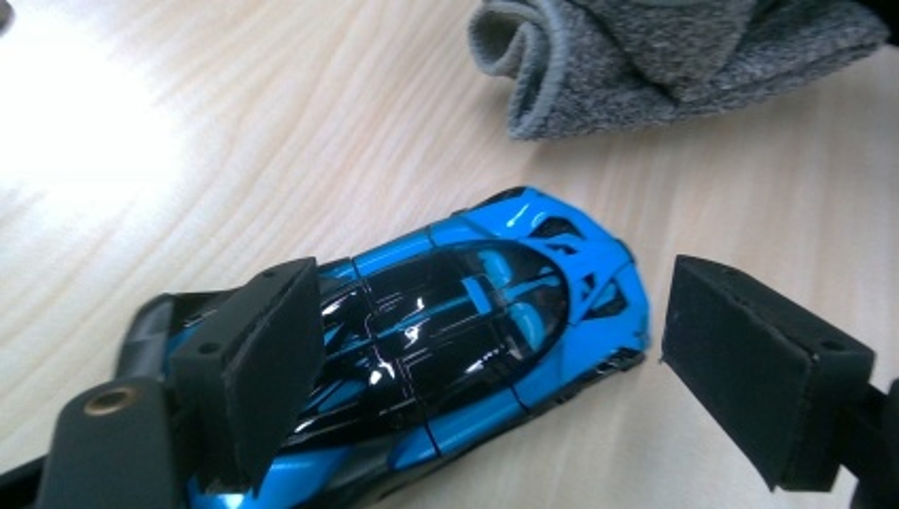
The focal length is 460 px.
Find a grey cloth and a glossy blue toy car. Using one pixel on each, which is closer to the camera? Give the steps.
Grey cloth: pixel (620, 64), depth: about 16.0 cm
Glossy blue toy car: pixel (484, 312), depth: about 12.8 cm
Depths: 12.8 < 16.0
Answer: glossy blue toy car
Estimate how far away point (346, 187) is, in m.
0.179
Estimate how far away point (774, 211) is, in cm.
19.2
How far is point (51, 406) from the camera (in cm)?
13.2
